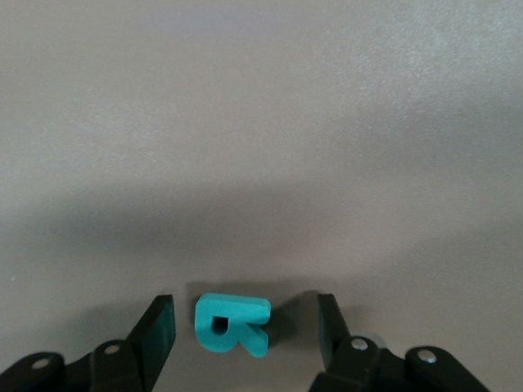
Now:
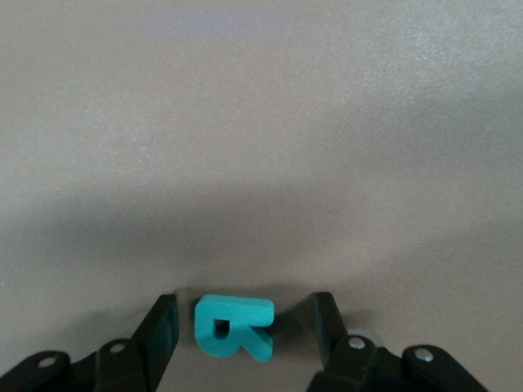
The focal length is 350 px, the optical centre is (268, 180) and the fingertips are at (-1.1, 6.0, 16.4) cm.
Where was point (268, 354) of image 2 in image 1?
[264, 350]
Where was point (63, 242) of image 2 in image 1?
[71, 240]
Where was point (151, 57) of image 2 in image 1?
[159, 67]
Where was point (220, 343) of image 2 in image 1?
[218, 338]
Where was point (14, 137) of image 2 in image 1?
[27, 139]
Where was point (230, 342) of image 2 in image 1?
[228, 338]
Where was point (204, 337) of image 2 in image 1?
[204, 333]
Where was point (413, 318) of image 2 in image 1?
[401, 319]
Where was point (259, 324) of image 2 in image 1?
[256, 322]
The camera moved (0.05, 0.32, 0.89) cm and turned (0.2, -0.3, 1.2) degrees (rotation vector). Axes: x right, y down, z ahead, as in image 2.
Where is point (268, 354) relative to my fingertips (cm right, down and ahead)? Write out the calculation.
In image 1: (264, 350)
Lens distortion: small
With the camera's turn undone = (264, 350) rotated by (-0.2, 0.3, -1.2) degrees = (269, 352)
Shift in y = 352 - 354 = -2 px, too small to triangulate
Depth by eye ≈ 14.7 cm
Right of the camera = (x - centre x) * depth / focal length = (268 - 268) * 14.7 / 350 = 0.0 cm
Down from the camera = (y - centre y) * depth / focal length = (354 - 180) * 14.7 / 350 = 7.3 cm
Offset = (right, down, depth) - fingertips = (0.0, 7.3, 14.7) - (-1.1, 6.0, 16.4) = (1.1, 1.3, -1.7) cm
Between the fingers? maybe
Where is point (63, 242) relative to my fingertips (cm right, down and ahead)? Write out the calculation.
In image 1: (71, 240)
Lens distortion: small
With the camera's turn undone = (71, 240) rotated by (-0.2, 0.3, -1.2) degrees = (75, 245)
Shift in x = 75 - 63 = 12 px
Pixels from centre = 75 - 268 = -193 px
Depth = (focal length * move right - pixels from centre * move ahead) / shift = (350 * 0.05 - (-193) * 0.89) / 12 = (17.5 - (-171.77)) / 12 = 189.27 / 12 = 15.8 cm
Right of the camera = (x - centre x) * depth / focal length = (63 - 268) * 15.8 / 350 = -9.3 cm
Down from the camera = (y - centre y) * depth / focal length = (242 - 180) * 15.8 / 350 = 2.8 cm
Offset = (right, down, depth) - fingertips = (-9.3, 2.8, 15.8) - (-1.1, 6.0, 16.4) = (-8.2, -3.2, -0.6) cm
Between the fingers? no
